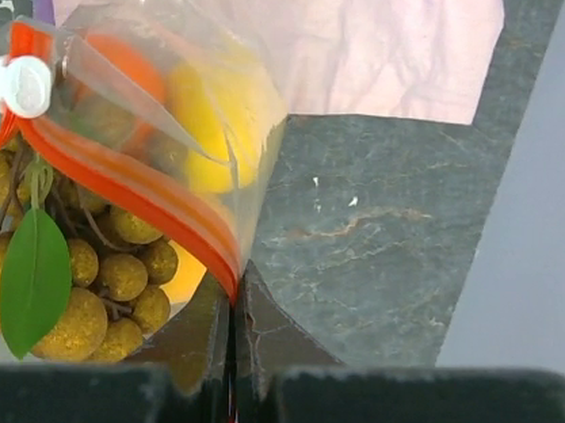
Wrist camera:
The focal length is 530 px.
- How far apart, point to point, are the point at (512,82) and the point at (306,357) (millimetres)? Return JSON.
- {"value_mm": 565}
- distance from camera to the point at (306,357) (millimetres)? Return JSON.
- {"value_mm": 82}
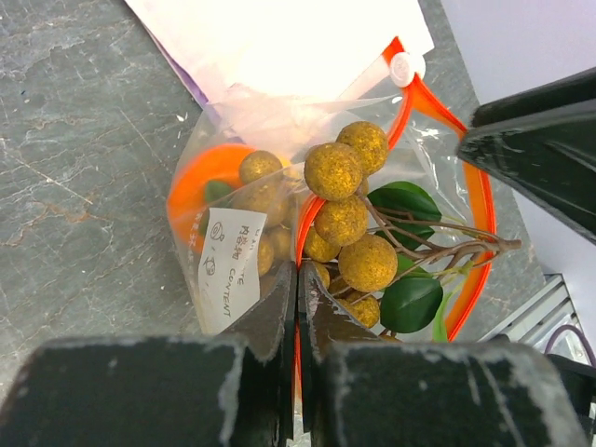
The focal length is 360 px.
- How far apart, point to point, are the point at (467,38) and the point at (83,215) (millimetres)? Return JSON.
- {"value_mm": 661}
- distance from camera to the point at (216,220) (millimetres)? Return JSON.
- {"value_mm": 197}
